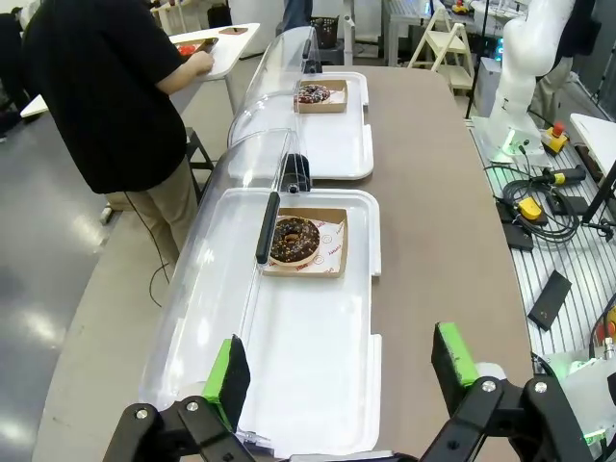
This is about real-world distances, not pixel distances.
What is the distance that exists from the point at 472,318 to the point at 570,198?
2.026ft

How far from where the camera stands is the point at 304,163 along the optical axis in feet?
2.125

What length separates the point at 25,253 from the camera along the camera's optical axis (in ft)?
6.001

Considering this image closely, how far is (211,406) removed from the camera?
100mm

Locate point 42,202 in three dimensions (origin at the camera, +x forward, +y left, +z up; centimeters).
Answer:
(213.0, 202.9, 25.3)

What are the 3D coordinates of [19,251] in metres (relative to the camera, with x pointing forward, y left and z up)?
(1.841, 2.003, -0.112)

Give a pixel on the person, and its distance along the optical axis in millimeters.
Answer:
[101, 86], 604 millimeters

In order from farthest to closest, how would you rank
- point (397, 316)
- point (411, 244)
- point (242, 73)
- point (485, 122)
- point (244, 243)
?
point (242, 73) → point (485, 122) → point (411, 244) → point (397, 316) → point (244, 243)

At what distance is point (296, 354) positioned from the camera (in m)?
0.471

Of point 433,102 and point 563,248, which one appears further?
point 433,102

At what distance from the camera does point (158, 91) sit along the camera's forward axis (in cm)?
72.6

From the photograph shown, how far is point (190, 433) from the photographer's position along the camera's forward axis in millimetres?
88

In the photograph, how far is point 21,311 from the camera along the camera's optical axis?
5.063ft

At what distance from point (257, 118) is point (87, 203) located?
6.731 feet

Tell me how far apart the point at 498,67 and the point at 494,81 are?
102 millimetres

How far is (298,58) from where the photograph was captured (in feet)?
2.204

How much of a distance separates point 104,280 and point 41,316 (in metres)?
0.471

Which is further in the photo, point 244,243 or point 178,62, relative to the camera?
point 178,62
